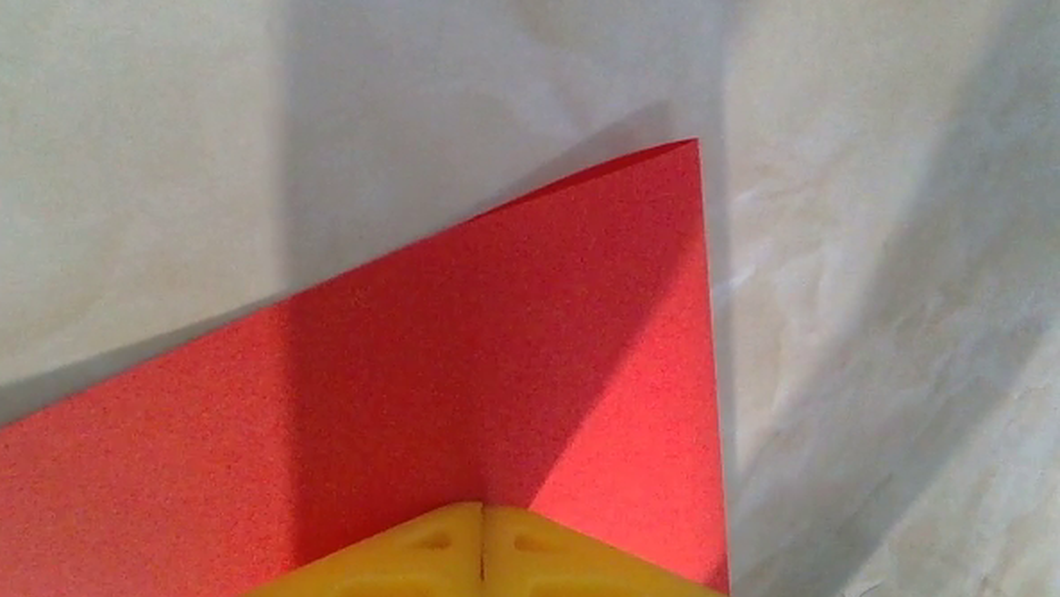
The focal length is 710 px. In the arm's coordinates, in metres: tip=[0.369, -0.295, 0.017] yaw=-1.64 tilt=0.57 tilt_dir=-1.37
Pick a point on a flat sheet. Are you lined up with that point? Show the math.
Flat sheet: at (506, 333)
Where the gripper would land: (477, 536)
Error right in the image ~ 0.002 m
Error up in the image ~ 0.029 m
Image right, in the arm's axes = (cos(yaw), sin(yaw)) = (cos(-1.64), sin(-1.64)) = (-0.069, -0.998)
Image up, in the arm's axes = (-sin(yaw), cos(yaw)) = (0.998, -0.069)
Move = error right * image right + error up * image up = 0.002 * (-0.069, -0.998) + 0.029 * (0.998, -0.069) = (0.029, -0.004) m
New position = tip + move = (0.369, -0.295) + (0.029, -0.004) = (0.398, -0.299) m
Length of the move = sqrt(0.029**2 + (-0.004)**2) = 0.029 m
Lined up (within 0.02 m)? 0.029 >= 0.02, so no
